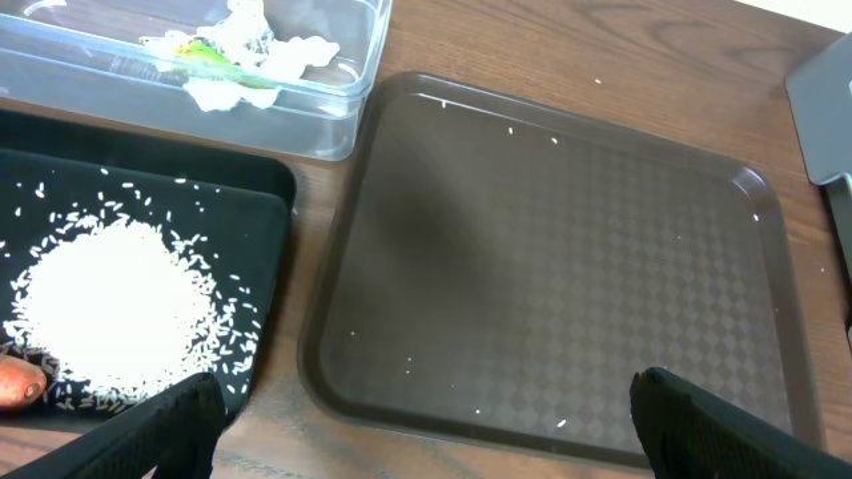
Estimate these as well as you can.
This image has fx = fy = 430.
| L/R of the black tray located at [561, 254] w.r.t. gripper | Right |
